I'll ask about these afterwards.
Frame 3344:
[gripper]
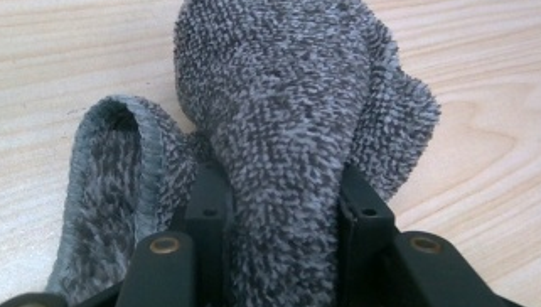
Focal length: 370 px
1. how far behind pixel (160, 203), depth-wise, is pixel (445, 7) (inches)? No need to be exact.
4 inches, approximately.
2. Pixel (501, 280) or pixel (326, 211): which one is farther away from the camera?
Pixel (501, 280) is further.
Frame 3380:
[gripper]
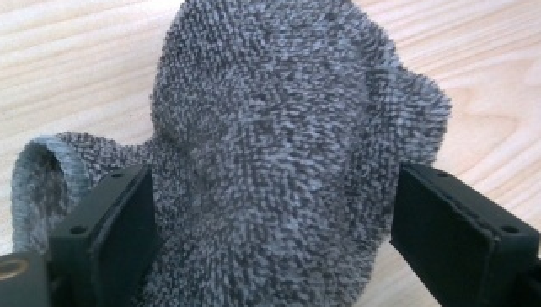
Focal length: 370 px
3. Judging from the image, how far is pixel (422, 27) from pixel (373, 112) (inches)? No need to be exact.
I get 5 inches.
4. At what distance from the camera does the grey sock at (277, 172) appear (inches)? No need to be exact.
About 3 inches from the camera.
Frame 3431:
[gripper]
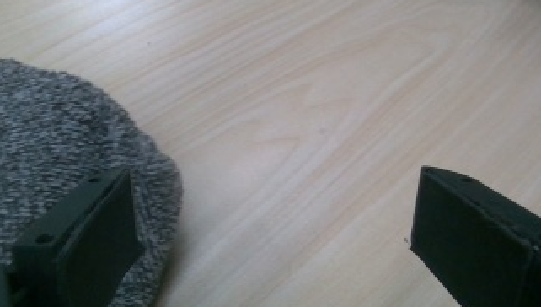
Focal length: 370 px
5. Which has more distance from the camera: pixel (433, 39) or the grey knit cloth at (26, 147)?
Pixel (433, 39) is farther.
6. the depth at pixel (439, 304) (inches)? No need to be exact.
6 inches from the camera.
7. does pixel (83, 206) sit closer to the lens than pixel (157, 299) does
Yes
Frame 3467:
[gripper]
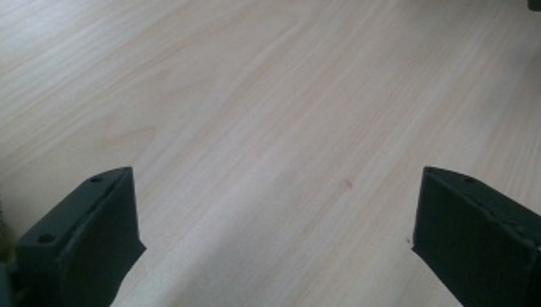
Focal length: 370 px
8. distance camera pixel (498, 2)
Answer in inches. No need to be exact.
The depth is 10 inches.
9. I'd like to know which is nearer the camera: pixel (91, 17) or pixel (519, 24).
The nearer one is pixel (91, 17).
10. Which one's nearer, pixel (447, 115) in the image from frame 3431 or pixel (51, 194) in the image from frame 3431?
Pixel (51, 194) in the image from frame 3431 is closest.
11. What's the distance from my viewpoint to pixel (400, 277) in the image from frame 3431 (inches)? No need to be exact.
Roughly 7 inches.
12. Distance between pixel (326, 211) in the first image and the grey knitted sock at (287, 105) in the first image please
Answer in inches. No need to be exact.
It comes to 1 inch.
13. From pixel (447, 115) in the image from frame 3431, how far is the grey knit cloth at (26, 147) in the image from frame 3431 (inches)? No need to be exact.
They're about 8 inches apart.
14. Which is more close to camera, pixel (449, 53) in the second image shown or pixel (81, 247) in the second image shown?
The nearer one is pixel (81, 247) in the second image shown.
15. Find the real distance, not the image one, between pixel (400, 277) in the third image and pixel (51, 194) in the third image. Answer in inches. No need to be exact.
6 inches or so.
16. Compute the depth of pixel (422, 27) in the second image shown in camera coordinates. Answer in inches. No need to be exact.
I'd say 7 inches.
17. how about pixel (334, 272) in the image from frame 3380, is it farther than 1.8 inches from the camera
Yes
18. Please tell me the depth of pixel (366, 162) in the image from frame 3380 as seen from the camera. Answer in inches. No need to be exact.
It's 4 inches away.
